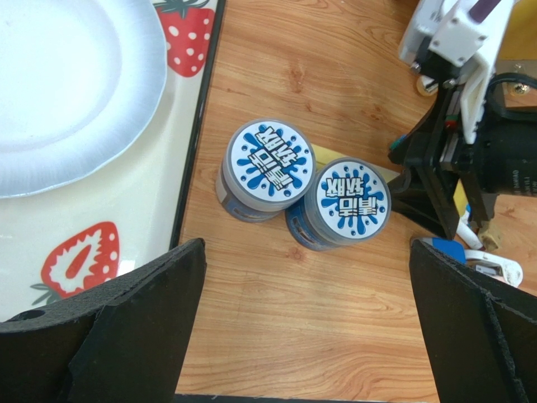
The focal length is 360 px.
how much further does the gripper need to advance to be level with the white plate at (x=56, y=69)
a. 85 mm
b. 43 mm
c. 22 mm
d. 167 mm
d. 167 mm
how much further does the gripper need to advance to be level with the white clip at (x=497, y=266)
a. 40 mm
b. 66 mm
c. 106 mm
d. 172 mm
c. 106 mm
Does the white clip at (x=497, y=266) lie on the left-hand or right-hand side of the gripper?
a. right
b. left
a. right
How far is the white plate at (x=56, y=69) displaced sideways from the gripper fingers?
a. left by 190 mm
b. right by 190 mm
a. left by 190 mm
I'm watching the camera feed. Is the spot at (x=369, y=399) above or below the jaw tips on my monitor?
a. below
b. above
a. below
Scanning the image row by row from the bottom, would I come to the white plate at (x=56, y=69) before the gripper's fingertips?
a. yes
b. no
b. no
